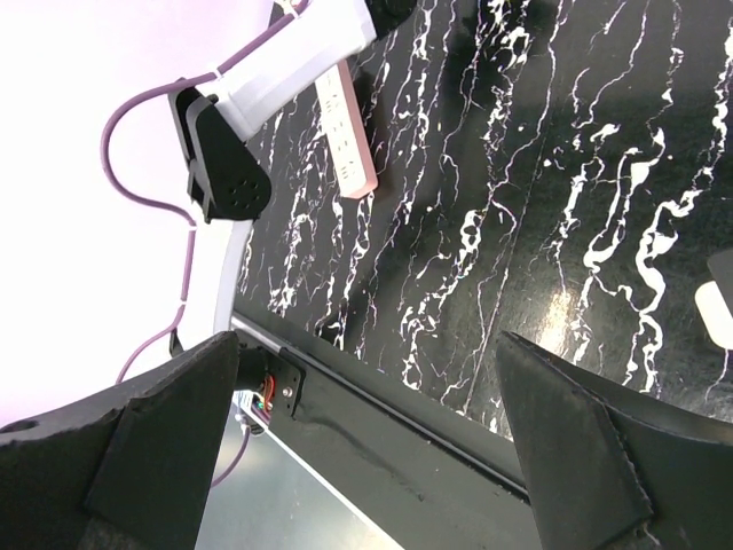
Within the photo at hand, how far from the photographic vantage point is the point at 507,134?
1.468ft

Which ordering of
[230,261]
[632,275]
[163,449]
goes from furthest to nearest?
1. [230,261]
2. [632,275]
3. [163,449]

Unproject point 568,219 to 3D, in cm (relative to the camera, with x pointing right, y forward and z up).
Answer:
(17.5, 39.6, 5.4)

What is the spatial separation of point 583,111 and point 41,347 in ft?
2.84

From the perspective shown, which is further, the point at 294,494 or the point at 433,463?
the point at 294,494

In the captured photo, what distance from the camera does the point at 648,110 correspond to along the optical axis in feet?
1.18

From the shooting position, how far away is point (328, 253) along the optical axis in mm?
618

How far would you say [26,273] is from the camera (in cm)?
70.7

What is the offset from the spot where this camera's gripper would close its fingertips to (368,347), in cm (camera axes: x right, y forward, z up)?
(-0.2, 39.9, -6.3)

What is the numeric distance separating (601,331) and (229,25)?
82.1 cm

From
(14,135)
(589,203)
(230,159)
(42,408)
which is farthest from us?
(42,408)

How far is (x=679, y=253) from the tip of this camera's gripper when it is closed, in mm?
302

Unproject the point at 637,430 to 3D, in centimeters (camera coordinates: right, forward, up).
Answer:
(4.2, 7.0, -2.4)

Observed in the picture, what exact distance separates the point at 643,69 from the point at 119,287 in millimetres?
832

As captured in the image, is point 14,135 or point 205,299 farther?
point 14,135

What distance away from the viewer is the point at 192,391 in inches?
4.30

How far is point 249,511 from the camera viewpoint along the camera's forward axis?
68.1 cm

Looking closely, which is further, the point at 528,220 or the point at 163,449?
the point at 528,220

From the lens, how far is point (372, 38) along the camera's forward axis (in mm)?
448

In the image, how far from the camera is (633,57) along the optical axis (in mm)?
373

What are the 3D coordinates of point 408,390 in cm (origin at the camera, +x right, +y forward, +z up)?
(4.2, 50.1, -12.3)

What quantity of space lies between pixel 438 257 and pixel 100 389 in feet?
2.33

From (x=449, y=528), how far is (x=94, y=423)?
44.3 centimetres

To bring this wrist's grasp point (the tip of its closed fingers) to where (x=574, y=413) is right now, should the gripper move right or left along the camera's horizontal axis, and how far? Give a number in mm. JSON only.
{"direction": "right", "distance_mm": 43}

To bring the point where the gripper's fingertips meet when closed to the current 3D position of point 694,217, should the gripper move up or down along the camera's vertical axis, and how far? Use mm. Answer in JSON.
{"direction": "up", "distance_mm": 66}

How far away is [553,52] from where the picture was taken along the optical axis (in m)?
0.42

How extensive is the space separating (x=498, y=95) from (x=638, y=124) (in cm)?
14.4
